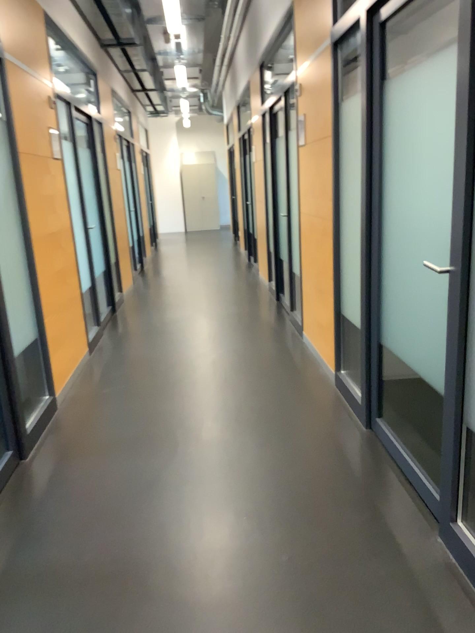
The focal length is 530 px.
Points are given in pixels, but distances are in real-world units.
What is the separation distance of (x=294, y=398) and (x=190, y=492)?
1.15 metres

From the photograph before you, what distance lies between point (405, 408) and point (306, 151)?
1.80 metres

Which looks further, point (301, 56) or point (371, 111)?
point (301, 56)

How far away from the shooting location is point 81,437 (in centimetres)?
297

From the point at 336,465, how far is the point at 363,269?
3.28 feet

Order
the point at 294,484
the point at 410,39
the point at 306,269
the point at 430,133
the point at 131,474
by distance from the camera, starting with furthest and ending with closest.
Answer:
the point at 306,269, the point at 410,39, the point at 131,474, the point at 294,484, the point at 430,133

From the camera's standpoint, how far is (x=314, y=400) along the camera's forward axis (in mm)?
3301

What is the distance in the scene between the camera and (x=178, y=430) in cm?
300

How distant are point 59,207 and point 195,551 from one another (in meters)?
2.66

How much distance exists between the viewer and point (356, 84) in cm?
257

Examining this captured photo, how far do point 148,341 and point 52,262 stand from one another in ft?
4.63

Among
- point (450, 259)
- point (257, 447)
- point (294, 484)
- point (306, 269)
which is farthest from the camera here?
point (306, 269)

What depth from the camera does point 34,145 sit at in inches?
136

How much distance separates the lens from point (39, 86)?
3.56 meters

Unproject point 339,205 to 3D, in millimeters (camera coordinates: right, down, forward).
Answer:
(573, -624, 3035)

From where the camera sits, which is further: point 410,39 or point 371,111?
point 410,39

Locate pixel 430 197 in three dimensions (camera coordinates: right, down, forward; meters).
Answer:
(0.70, -0.42, 1.93)

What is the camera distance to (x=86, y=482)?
2.51 m

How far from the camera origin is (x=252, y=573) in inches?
73.8

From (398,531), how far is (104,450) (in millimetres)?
1539

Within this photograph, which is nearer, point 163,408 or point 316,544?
point 316,544

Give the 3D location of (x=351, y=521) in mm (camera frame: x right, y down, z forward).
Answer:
(450, 827, 2125)

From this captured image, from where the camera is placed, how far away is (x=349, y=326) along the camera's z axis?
3.26m
